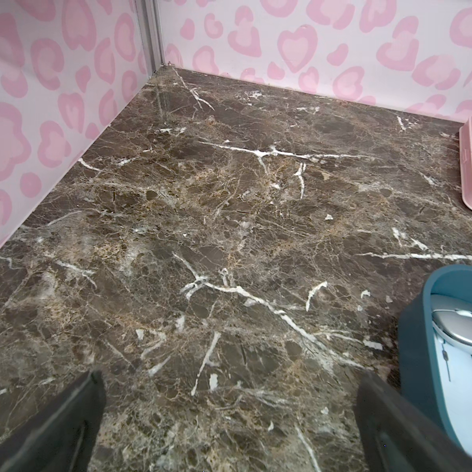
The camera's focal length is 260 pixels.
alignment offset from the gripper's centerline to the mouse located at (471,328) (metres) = 0.21 to the right, then 0.08 down
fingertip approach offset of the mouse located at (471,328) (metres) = 0.10
